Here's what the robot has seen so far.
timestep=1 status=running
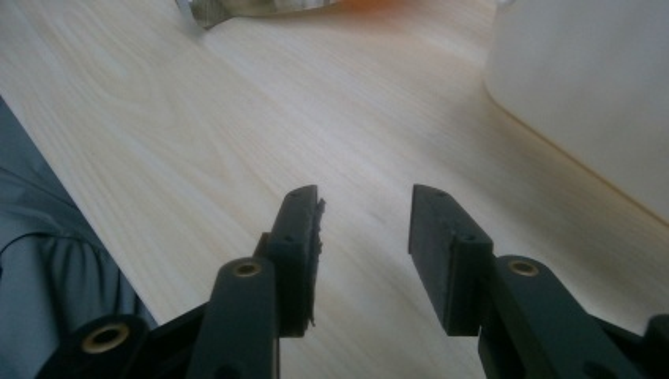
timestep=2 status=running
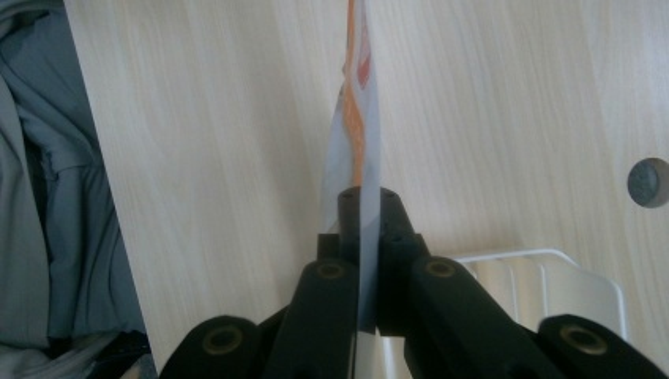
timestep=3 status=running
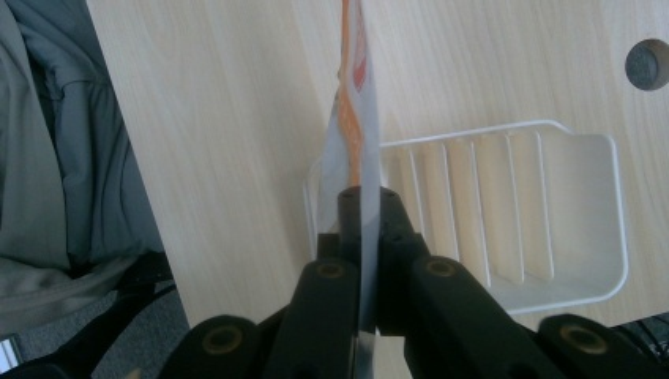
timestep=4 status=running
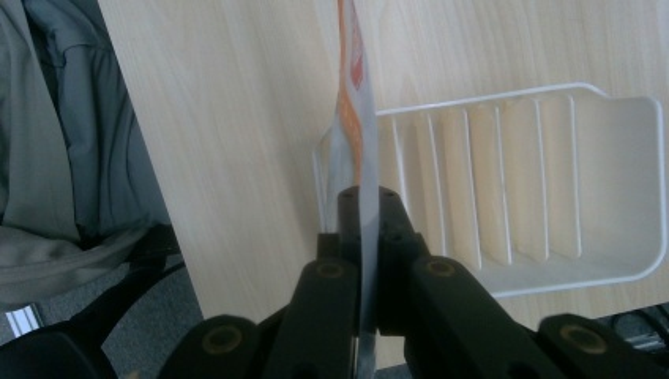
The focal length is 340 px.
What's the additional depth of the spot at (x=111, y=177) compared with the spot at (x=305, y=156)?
~0.064 m
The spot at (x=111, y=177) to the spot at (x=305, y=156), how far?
~0.235 m
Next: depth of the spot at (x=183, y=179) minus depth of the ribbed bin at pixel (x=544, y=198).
~0.057 m
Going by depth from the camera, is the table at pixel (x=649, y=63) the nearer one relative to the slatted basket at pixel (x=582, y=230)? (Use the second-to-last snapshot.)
no
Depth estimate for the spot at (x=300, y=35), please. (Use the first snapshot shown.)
~0.206 m
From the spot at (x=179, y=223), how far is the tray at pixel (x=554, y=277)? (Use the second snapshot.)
~0.336 m
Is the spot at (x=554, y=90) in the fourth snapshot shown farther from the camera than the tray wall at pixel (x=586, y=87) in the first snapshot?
yes
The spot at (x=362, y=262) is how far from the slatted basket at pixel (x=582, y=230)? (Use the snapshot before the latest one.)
~0.284 m
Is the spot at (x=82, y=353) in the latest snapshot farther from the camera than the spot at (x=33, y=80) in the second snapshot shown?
no
